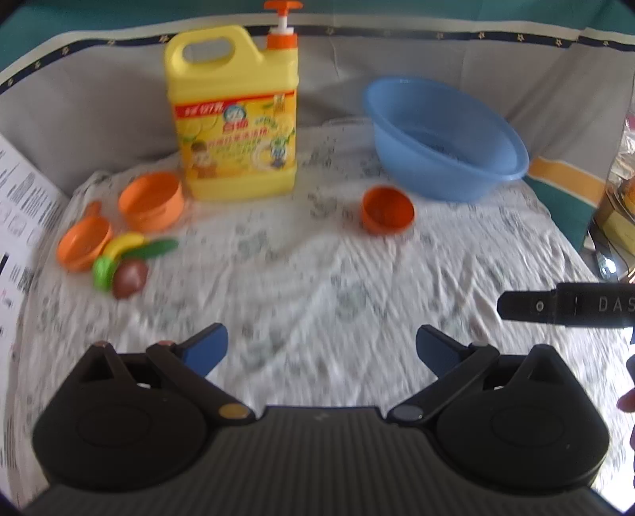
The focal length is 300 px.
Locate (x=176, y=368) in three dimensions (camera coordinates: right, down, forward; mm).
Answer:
(-44, 34, 77)

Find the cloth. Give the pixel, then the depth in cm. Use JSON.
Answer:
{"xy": [318, 286], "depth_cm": 30.3}

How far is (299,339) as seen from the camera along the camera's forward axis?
0.27 metres

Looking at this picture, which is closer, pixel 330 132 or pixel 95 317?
pixel 95 317

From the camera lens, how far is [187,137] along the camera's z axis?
0.30 meters

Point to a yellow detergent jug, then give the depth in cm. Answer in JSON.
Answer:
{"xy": [234, 115], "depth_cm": 29.0}

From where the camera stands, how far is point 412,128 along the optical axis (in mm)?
505

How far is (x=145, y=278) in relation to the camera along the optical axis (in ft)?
0.95

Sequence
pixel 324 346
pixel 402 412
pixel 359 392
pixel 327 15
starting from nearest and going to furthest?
pixel 402 412 < pixel 359 392 < pixel 324 346 < pixel 327 15

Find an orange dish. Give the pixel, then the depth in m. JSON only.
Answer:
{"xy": [81, 248], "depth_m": 0.309}

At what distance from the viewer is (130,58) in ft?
1.03

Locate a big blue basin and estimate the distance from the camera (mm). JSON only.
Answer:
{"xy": [445, 139], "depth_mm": 505}

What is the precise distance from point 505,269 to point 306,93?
403 millimetres

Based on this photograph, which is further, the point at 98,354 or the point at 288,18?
the point at 288,18

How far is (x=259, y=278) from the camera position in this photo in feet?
1.00

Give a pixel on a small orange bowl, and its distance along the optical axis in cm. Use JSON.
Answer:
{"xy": [387, 210], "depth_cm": 36.1}

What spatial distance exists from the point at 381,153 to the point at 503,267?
236 millimetres

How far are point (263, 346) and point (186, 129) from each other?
9.84 inches

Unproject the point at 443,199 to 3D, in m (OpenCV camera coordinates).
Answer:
(0.176, -0.079, 0.393)

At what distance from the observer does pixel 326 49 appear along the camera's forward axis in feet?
1.32

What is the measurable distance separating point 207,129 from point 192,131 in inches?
0.71

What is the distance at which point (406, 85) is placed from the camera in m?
0.44

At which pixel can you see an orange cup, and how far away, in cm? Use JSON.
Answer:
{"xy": [153, 201], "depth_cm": 36.8}
